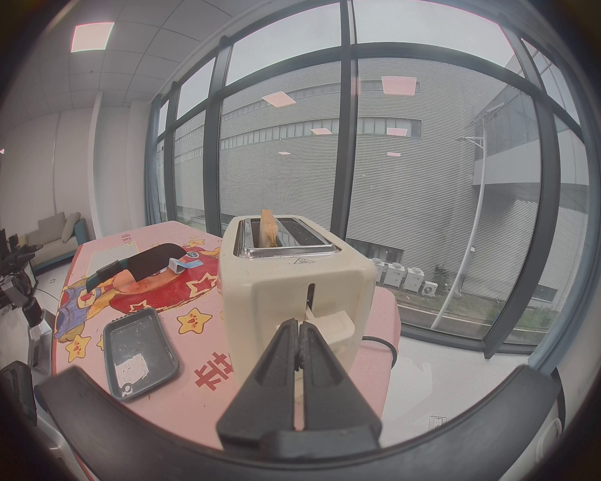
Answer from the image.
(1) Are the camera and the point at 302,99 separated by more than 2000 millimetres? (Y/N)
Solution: N.
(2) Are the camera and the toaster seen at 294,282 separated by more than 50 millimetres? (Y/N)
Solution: Y.
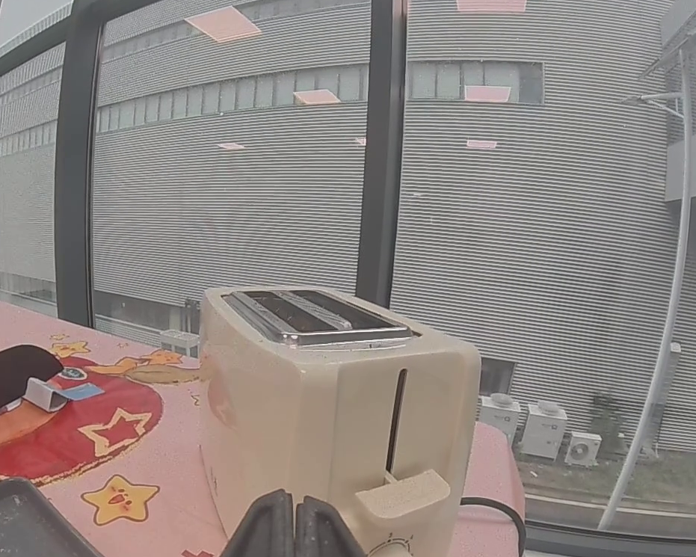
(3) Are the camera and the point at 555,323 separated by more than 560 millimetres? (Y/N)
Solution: Y.
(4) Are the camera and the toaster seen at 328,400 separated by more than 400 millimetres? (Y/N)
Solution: N.
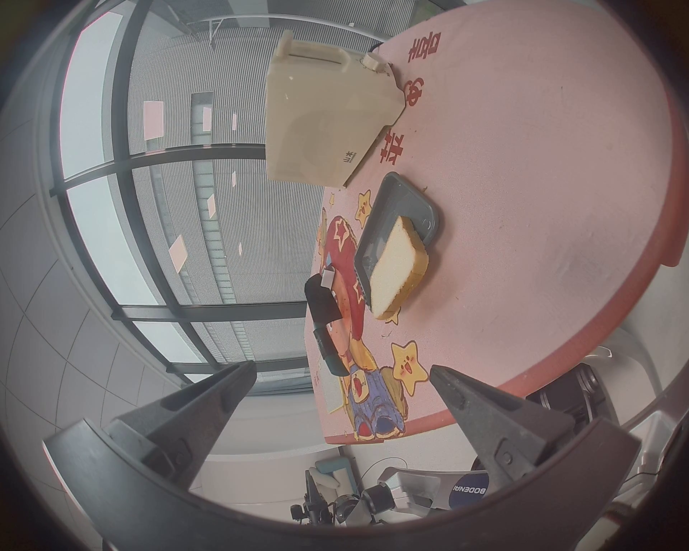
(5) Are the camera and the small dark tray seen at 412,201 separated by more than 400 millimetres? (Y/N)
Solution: N.
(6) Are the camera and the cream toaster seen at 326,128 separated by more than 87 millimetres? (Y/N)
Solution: Y.
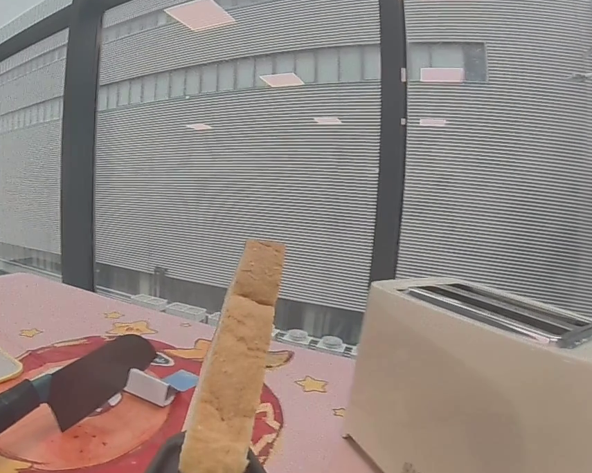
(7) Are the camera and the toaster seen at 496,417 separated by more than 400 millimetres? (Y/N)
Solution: N.
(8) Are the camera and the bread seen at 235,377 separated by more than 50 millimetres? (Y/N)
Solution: Y.
